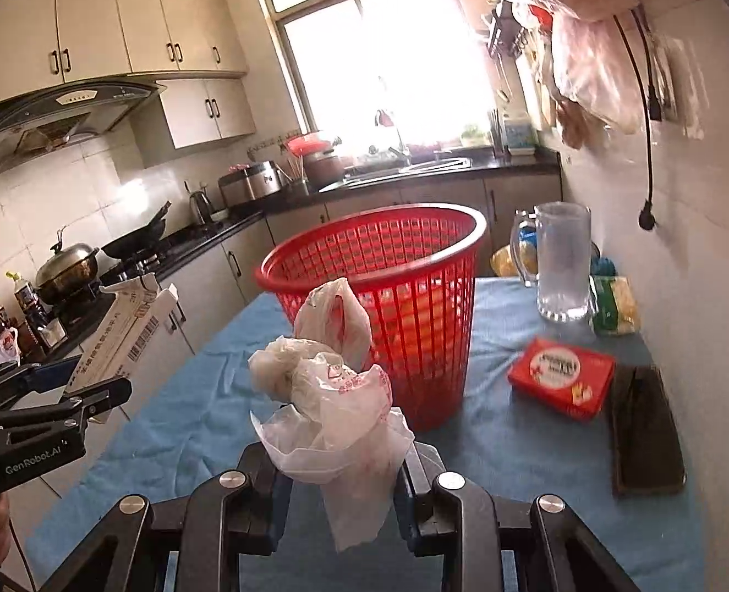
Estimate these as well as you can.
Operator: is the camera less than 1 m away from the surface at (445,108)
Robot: Nope.
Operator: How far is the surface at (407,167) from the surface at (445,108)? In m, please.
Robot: 0.47 m.
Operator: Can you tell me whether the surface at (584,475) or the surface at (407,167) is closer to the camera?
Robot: The surface at (584,475).
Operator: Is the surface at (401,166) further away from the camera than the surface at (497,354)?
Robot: Yep.
